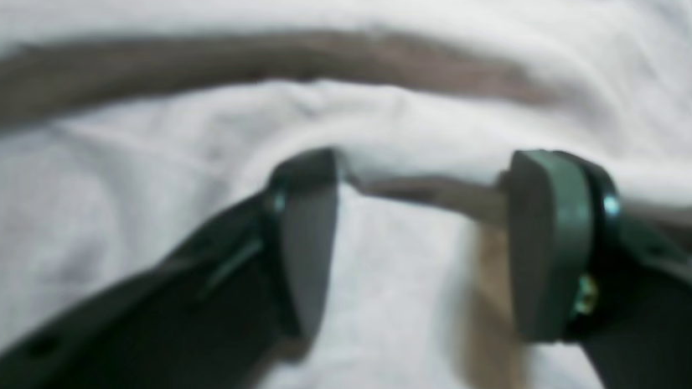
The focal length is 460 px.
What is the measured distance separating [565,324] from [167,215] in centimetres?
9.1

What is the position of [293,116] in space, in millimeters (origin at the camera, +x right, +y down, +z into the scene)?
(-13, -21, 125)

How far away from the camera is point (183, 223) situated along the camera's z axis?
0.114 m

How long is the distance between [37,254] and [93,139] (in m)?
0.028

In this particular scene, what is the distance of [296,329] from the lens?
0.096 meters

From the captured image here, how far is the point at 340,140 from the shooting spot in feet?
0.392

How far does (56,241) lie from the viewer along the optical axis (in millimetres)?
112

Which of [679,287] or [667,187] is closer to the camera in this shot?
[679,287]

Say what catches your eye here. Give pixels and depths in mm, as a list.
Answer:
- t-shirt [420,111]: 122 mm

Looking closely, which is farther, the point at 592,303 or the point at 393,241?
the point at 393,241

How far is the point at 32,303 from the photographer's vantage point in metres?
0.109

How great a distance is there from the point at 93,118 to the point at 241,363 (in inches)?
2.76

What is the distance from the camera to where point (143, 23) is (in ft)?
0.379

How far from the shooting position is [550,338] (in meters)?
0.087

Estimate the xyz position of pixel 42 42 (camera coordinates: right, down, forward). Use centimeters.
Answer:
(-6.5, -3.3, 11.3)

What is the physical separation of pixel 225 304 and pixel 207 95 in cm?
6.1

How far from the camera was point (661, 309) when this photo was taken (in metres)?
0.065
